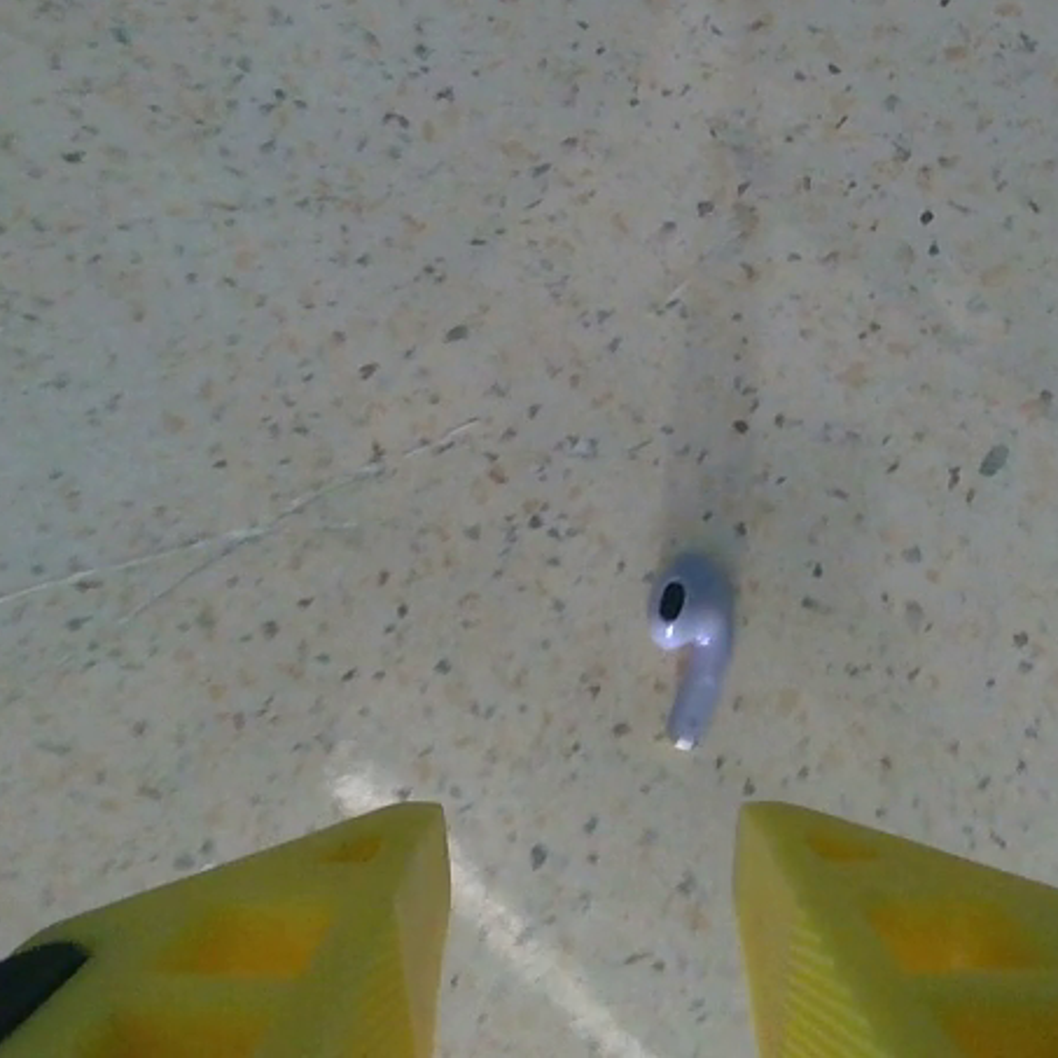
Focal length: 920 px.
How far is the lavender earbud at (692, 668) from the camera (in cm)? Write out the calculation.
Actual size: about 3.4 cm
Opposite edges: (692, 552), (692, 748)
Apparent size = 748 - 552 = 196 px
Distance = focal length * actual size / apparent size = 920 * 3.4 / 196 = 16.0 cm
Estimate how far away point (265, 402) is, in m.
0.177
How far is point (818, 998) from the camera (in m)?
0.064
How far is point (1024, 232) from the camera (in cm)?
14.7
